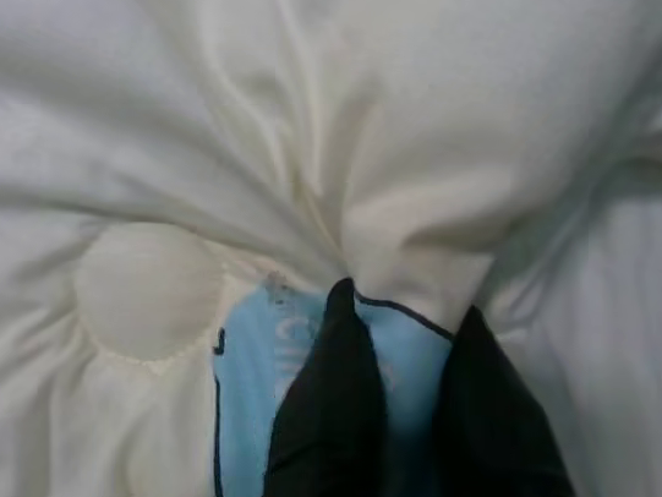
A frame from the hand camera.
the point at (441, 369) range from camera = 7 cm
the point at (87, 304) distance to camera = 11 cm
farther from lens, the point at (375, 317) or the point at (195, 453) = The point at (195, 453)
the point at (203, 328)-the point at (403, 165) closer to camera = The point at (403, 165)
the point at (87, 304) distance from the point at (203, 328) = 3 cm
